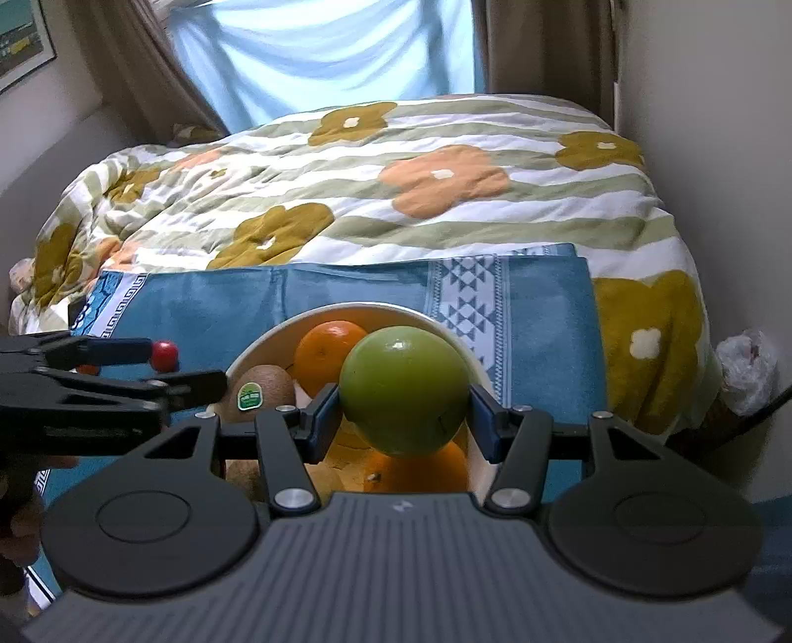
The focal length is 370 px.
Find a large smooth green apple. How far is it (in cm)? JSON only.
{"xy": [402, 383], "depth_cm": 11.9}
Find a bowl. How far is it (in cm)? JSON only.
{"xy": [276, 346], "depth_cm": 27.5}
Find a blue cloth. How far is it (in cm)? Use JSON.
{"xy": [262, 61], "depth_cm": 127.5}
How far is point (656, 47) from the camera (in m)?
0.64
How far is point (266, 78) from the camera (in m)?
1.34
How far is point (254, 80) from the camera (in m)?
1.34
